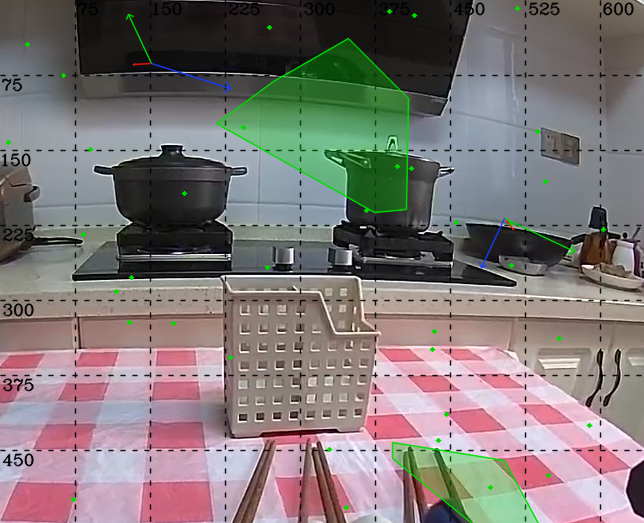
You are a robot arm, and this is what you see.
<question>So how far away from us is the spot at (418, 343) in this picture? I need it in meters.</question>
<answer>Its depth is about 0.843 meters.</answer>
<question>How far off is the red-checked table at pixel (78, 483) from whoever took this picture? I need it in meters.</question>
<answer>Its depth is about 0.368 meters.</answer>
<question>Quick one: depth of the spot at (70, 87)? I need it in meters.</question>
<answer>It's roughly 1.152 meters from the lens.</answer>
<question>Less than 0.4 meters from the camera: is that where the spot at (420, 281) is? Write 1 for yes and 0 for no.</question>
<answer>0</answer>
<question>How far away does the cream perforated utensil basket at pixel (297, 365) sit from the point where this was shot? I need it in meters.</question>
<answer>0.487 meters or so.</answer>
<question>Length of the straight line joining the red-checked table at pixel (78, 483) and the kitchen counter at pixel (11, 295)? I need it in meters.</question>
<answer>They're about 0.397 meters apart.</answer>
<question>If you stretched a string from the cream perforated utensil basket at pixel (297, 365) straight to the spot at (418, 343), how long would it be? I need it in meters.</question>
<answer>Just about 0.402 meters.</answer>
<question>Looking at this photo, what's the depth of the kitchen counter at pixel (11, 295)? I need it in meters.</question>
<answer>About 0.647 meters.</answer>
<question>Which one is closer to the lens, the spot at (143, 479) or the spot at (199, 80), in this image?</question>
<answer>Looks like the spot at (143, 479).</answer>
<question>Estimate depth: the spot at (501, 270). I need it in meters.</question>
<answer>I'd say 1.136 meters.</answer>
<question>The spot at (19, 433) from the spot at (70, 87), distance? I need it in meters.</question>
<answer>1.005 meters</answer>
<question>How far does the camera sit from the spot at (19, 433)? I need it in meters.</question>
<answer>Estimated at 0.435 meters.</answer>
